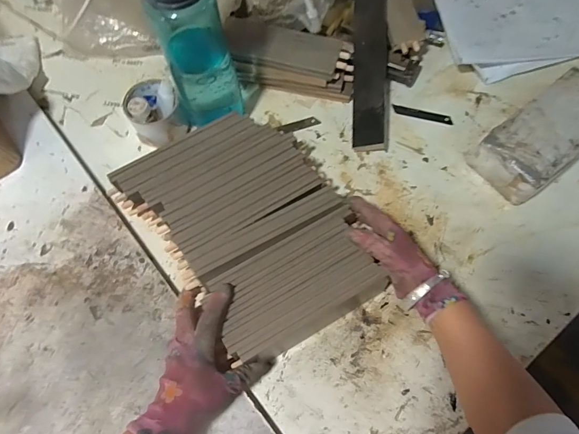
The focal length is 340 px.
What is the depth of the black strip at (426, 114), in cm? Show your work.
Edge pixels: (392, 108), (452, 121)
Actual span ≈ 10.0 cm
Span in pixels = √((452 - 392)² + (121 - 108)²) = 61 px
Distance = focal length × actual span / span in pixels = 340 × 10.0 / 61 = 55.7 cm
